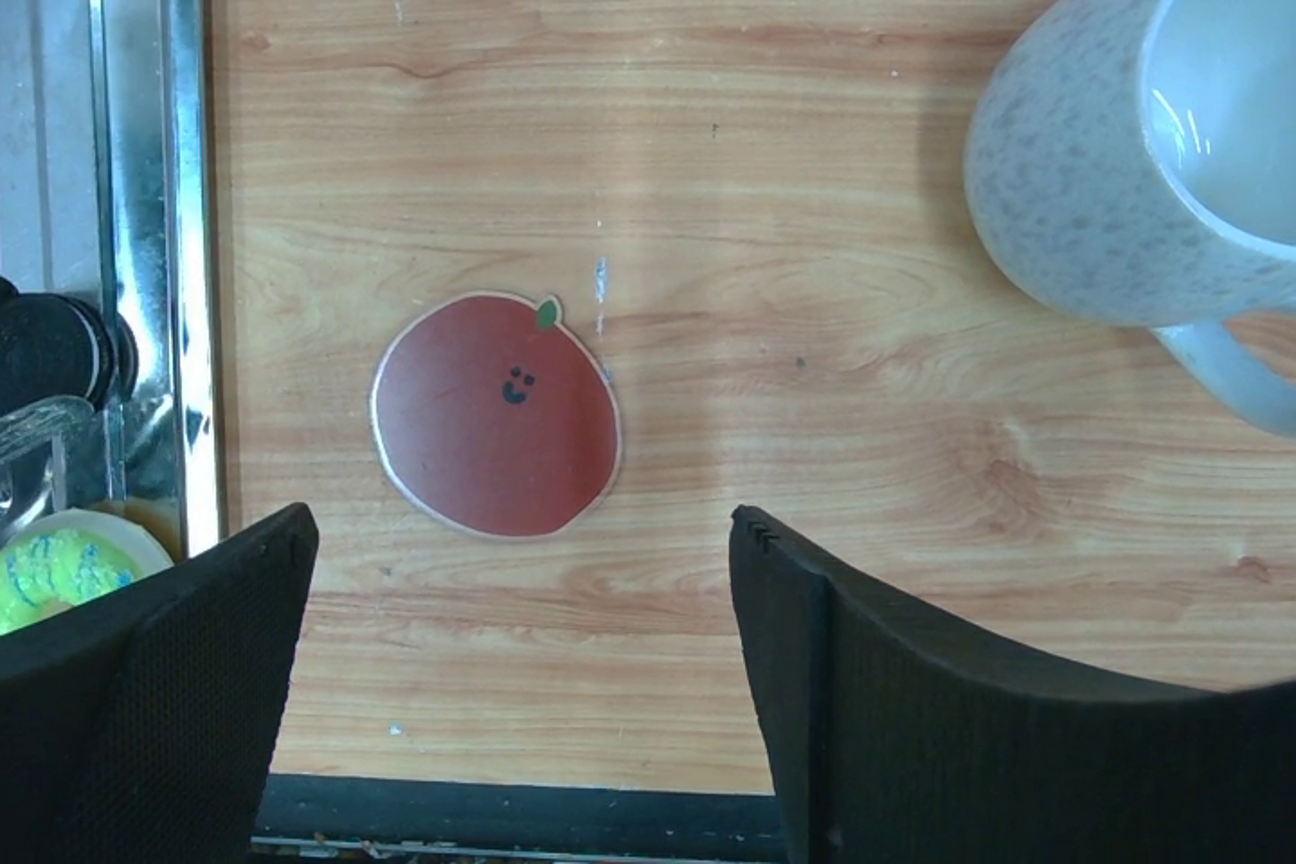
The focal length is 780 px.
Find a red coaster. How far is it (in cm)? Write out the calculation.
Location: (497, 418)
Edges: (425, 314), (562, 526)
Size in pixels = √((562 − 425)² + (526 − 314)²) = 252 px
True size ≈ 8.7 cm
Depth = focal length × true size ÷ size in pixels = 780 × 8.7 ÷ 252 = 26.9 cm
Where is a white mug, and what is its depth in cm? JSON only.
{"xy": [1095, 180], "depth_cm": 17.6}
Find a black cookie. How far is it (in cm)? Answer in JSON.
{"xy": [33, 351], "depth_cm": 26.9}
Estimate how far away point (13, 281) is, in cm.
27.6
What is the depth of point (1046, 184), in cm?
18.9
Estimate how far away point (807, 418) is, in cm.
25.9
